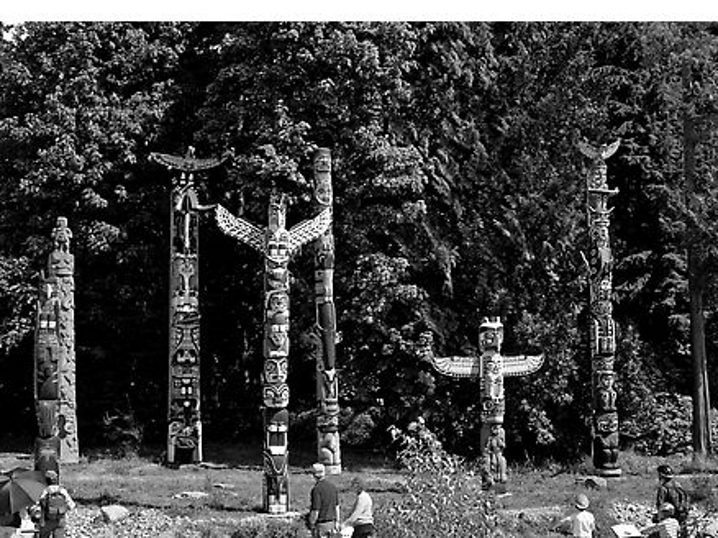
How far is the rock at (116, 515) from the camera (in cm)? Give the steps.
Endpoints: (100, 515), (129, 511)
Physical span ≈ 37.7 cm
Span in the image = sqrt((129 - 100)^2 + (515 - 511)^2) = 29 px
Focal length ≈ 1040 px
Distance = focal length * physical span / span in the image = 1040 * 37.7 / 29 = 1352.0 cm
